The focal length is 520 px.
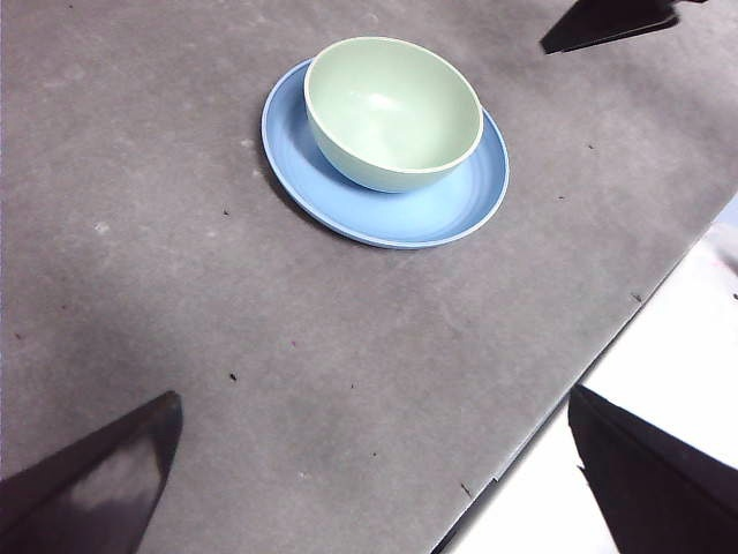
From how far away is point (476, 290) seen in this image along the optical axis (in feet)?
1.295

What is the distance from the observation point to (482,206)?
417 millimetres

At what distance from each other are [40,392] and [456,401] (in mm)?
247

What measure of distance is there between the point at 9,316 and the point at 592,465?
1.080ft

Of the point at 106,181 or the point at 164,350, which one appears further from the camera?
the point at 106,181

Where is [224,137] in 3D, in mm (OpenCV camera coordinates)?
(-119, -109, 409)

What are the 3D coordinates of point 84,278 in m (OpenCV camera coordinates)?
(-0.184, 0.001, 0.330)

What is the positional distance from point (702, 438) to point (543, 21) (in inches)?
18.05

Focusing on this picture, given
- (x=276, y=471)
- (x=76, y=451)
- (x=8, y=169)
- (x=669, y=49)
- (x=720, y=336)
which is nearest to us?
(x=76, y=451)

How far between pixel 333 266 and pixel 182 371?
12.3 cm

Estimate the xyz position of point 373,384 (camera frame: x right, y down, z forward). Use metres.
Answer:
(-0.003, 0.070, 0.341)

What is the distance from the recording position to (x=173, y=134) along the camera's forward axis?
40.0 centimetres

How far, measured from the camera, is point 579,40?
36.6 cm

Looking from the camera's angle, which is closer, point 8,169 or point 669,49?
point 8,169

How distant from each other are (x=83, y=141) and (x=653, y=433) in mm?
405

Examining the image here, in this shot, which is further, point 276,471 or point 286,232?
point 286,232

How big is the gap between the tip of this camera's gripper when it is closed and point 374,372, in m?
0.224

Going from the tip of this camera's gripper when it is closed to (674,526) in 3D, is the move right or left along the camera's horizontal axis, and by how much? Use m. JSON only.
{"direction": "right", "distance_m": 0.047}

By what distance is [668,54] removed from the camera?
0.617 meters

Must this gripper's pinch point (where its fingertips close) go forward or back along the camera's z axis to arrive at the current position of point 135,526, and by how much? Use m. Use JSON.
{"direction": "back", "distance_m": 0.020}

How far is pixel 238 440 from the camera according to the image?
306 millimetres

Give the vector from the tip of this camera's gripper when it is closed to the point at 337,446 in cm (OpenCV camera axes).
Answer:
(-2.5, 7.2, 19.4)

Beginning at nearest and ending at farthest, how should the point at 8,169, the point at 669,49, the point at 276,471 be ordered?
the point at 276,471 < the point at 8,169 < the point at 669,49

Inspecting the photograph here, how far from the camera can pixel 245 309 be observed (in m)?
0.344

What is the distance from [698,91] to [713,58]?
3.34 inches

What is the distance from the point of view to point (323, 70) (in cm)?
40.0

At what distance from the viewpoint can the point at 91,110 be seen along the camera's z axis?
1.290 feet
